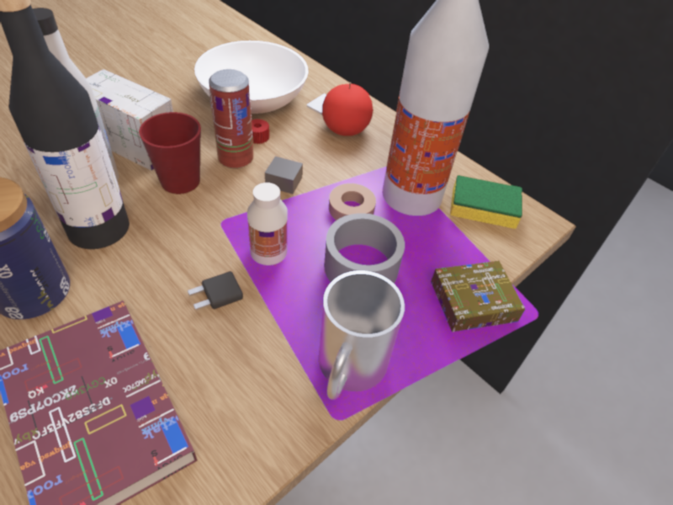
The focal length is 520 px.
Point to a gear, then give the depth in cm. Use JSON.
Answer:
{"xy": [260, 131], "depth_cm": 79.7}

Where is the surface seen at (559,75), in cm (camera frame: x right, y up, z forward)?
(38.6, 30.7, 90.8)

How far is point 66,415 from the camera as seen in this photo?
484mm

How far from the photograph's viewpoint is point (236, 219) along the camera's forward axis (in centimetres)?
70.2

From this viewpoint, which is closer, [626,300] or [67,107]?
[67,107]

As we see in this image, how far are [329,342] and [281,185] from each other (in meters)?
0.302

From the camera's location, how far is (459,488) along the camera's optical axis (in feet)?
4.279

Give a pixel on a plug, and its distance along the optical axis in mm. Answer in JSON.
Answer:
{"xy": [218, 291], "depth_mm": 604}

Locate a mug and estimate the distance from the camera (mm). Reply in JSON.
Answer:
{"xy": [361, 314], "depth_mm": 570}

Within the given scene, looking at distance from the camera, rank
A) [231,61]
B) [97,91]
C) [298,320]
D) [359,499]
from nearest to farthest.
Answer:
[298,320], [97,91], [231,61], [359,499]

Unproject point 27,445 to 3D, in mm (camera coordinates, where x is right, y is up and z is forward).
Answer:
(-274, -171, 464)

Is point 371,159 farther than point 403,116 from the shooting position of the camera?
Yes

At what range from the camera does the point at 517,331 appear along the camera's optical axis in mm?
1301

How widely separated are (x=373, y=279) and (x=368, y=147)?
359mm

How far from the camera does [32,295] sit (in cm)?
55.1

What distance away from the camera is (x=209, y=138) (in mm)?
813

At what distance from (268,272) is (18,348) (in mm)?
275

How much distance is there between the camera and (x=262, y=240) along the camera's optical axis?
0.620 m

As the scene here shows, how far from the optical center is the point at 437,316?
0.621 m

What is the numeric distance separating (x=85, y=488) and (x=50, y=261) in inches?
9.37
